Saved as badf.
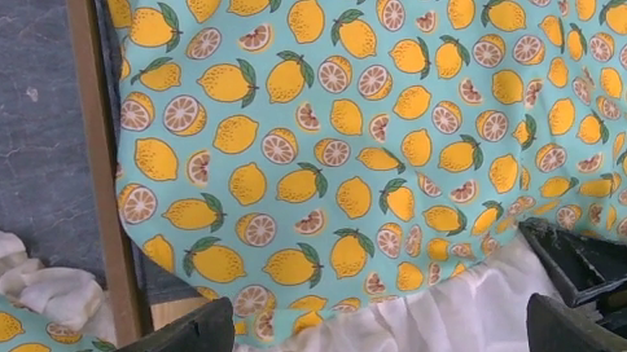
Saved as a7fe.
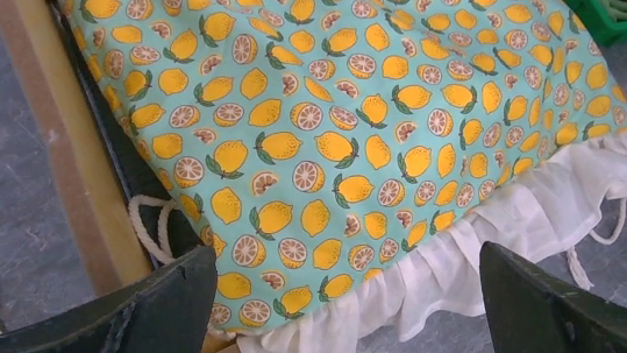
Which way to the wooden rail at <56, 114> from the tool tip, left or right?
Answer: left
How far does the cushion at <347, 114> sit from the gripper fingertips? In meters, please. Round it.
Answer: 0.18 metres
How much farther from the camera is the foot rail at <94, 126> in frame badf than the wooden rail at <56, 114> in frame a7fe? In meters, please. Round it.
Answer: 0.10 metres
